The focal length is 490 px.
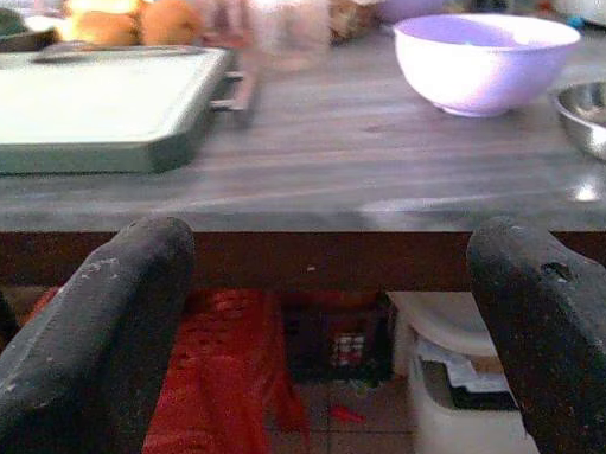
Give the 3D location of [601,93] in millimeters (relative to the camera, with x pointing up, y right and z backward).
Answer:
(99, 221, -350)

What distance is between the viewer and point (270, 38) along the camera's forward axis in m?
0.509

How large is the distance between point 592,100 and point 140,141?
1.062 ft

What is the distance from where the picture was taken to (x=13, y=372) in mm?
57

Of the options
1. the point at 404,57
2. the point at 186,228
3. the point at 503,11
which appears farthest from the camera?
the point at 503,11

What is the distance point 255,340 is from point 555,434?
20.23 inches

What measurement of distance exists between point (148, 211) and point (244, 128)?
0.131 meters

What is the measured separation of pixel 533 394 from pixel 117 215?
0.837 ft

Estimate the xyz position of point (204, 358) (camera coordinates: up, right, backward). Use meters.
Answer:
(-0.143, -0.108, -0.525)

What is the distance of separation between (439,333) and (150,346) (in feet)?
2.488

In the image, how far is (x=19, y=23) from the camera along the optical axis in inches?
24.63

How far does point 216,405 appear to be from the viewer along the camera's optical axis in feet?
1.726

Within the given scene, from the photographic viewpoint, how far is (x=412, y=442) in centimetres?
92.0

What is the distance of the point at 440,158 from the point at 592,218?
100mm

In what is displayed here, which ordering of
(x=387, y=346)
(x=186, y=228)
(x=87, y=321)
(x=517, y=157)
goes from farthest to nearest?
(x=387, y=346) → (x=517, y=157) → (x=186, y=228) → (x=87, y=321)

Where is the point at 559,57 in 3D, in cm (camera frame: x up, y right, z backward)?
(12.1, 18.3, -33.8)

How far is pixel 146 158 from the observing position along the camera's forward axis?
31.1cm

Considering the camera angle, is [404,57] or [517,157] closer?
[517,157]

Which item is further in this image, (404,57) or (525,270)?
(404,57)

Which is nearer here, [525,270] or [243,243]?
[525,270]

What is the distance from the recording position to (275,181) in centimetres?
30.6

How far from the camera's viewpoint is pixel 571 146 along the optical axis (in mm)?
335

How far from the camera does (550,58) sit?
33.4 centimetres
